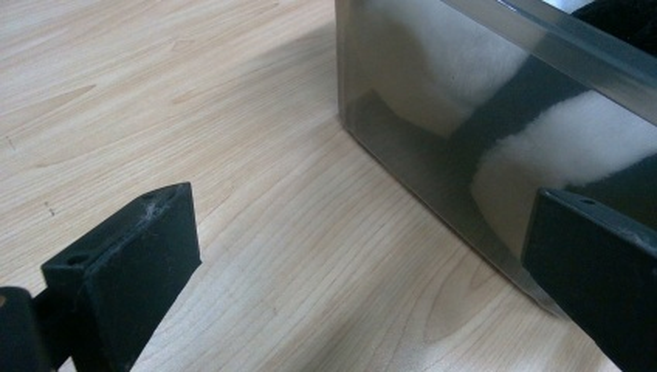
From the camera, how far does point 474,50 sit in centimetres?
11.9

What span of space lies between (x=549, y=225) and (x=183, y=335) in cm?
15.9

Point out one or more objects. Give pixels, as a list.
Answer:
- clear container [433,146]

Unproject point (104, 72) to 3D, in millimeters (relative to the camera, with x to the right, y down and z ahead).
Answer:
(-173, -88, 258)

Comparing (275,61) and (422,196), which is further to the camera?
(275,61)

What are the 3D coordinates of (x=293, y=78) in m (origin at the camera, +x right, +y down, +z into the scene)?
(-0.027, -0.085, 0.264)

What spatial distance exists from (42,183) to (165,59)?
0.13 m

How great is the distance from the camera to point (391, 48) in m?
0.15

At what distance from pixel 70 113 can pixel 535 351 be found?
0.32 meters

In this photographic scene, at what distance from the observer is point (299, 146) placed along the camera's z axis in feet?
0.74

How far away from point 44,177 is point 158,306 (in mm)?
192

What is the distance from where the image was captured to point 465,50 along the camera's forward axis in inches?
4.81

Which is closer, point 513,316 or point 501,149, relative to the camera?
point 501,149

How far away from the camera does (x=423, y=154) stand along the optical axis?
6.91 inches

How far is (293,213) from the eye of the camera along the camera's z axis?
199 mm

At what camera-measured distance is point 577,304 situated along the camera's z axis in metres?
0.07

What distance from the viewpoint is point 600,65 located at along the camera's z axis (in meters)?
0.08
